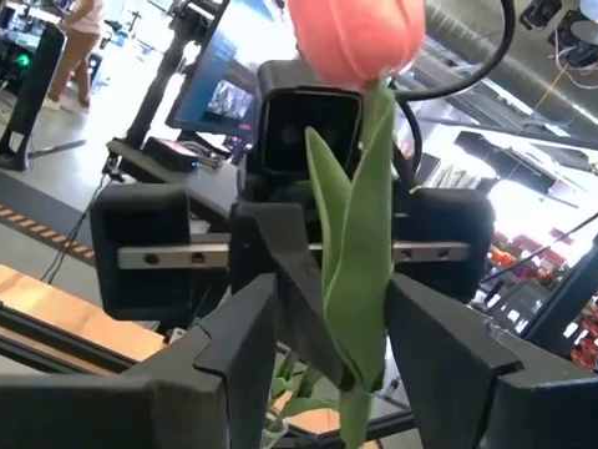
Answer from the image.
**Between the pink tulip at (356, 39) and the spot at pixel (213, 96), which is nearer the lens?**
the pink tulip at (356, 39)

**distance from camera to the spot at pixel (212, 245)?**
around 18.6 cm

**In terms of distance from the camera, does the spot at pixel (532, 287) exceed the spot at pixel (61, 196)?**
yes

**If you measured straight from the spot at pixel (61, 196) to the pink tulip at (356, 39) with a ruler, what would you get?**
around 305.4 cm

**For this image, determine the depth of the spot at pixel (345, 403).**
around 12.2 cm

